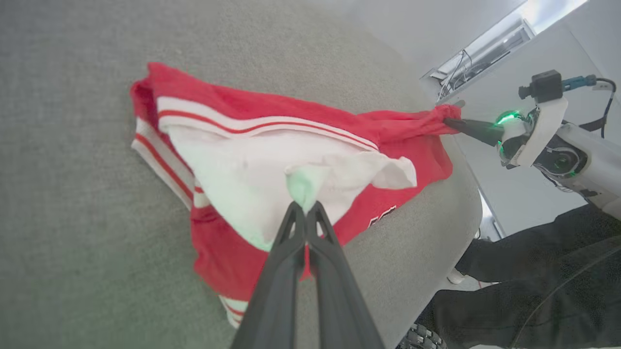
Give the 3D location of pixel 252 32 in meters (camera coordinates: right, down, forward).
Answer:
(-0.071, -0.163, 0.288)

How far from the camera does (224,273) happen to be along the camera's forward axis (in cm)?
14.9

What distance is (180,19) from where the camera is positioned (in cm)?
23.5

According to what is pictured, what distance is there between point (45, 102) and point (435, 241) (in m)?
0.405

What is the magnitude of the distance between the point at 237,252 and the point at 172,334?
5.5 centimetres

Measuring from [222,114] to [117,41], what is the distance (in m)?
0.106

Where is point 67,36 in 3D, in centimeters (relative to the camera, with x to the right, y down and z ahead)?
(-17.9, -9.7, 16.5)

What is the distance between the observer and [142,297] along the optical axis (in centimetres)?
12.7

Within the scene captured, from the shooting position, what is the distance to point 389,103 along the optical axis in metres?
0.405

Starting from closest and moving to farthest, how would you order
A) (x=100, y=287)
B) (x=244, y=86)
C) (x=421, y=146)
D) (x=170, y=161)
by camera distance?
(x=100, y=287)
(x=170, y=161)
(x=244, y=86)
(x=421, y=146)

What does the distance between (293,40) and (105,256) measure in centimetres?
31.2

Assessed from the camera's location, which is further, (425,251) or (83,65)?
(425,251)

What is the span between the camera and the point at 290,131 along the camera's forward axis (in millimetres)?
219

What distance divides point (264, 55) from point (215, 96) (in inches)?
4.78

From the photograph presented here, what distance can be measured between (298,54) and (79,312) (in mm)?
319

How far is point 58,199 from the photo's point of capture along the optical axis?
124 millimetres

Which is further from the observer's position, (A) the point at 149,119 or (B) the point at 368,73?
(B) the point at 368,73

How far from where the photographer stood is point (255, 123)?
199 millimetres

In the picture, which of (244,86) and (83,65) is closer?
(83,65)

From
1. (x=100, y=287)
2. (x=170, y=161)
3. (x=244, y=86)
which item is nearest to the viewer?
(x=100, y=287)

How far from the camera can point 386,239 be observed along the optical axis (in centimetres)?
26.4

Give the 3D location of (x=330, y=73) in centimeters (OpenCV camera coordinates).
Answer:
(2.8, -13.3, 34.0)

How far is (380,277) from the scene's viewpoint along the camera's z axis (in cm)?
23.8
